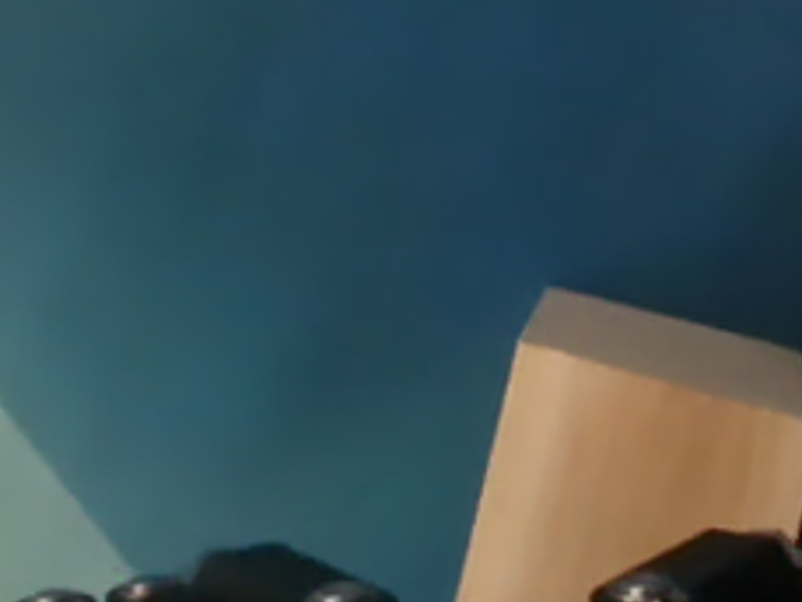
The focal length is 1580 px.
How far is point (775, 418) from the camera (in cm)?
29.6
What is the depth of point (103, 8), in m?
0.364
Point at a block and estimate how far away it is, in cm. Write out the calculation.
Position in the image: (663, 414)
Endpoints: (496, 445), (800, 518)
Size in the image = √((800 − 496)² + (518 − 445)²) = 313 px
True size ≈ 5.9 cm
Depth = focal length × true size / size in the image = 1580 × 5.9 / 313 = 29.8 cm
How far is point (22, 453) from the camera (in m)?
0.375
